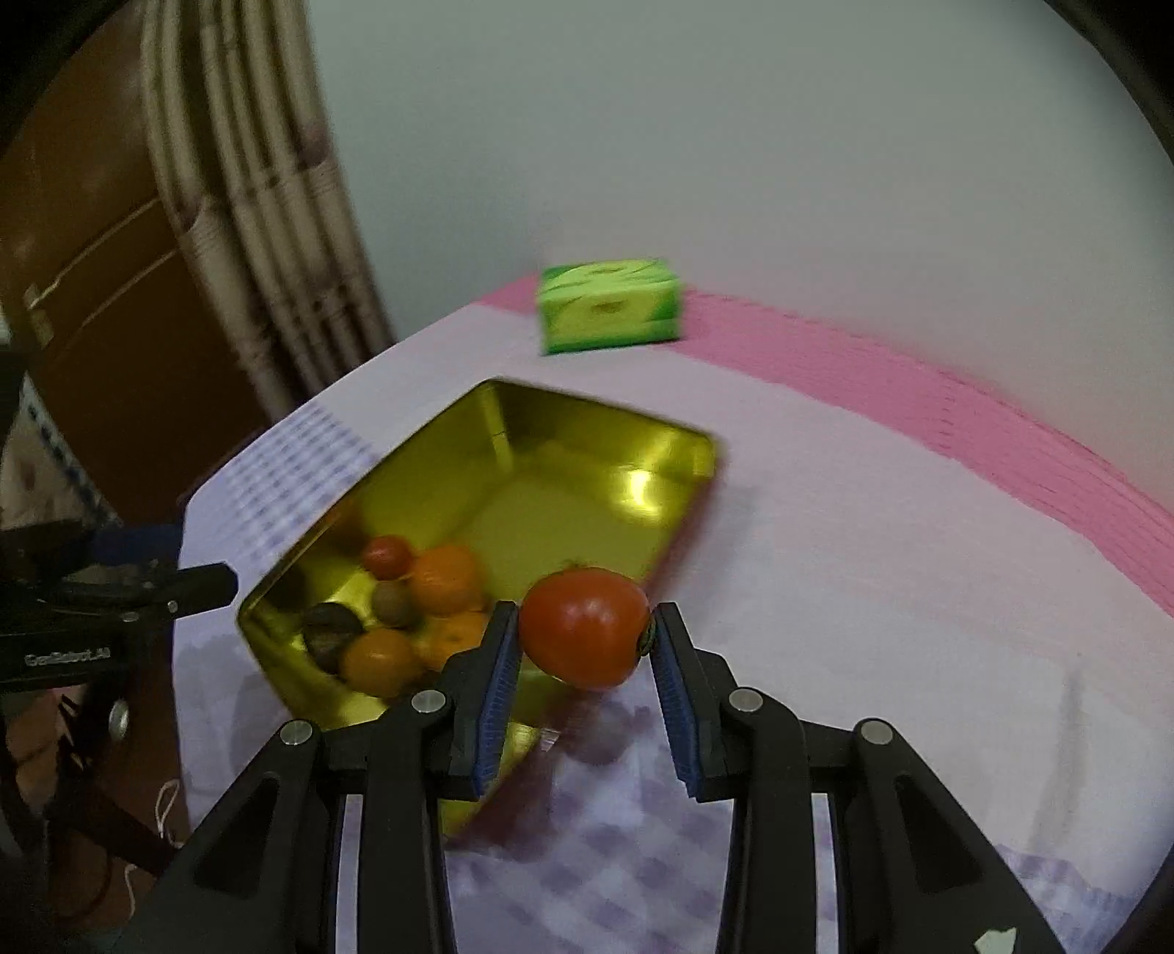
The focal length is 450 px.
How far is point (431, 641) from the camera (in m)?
0.196
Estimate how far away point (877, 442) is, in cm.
28.4
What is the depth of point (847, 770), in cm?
6.1
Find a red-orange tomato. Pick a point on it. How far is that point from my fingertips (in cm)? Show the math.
Where the fingertips would meet: at (588, 622), depth: about 12.9 cm
Red-orange tomato: at (585, 617), depth: about 10.4 cm
Ahead = object depth - fingertip depth = 10.4 - 12.9 = -2.5 cm
Right of the fingertips: about -0.1 cm
Down from the fingertips: about -0.8 cm
Total distance = sqrt(ahead^2 + right^2 + down^2) = sqrt((-2.5)^2 + (-0.1)^2 + (-0.8)^2) = 2.6 cm
